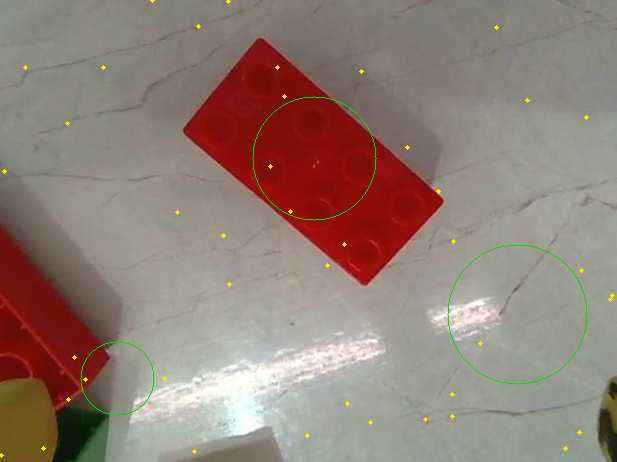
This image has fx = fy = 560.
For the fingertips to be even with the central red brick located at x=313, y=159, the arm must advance 64 mm.
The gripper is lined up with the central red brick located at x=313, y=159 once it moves 2 mm to the left and 18 mm up.
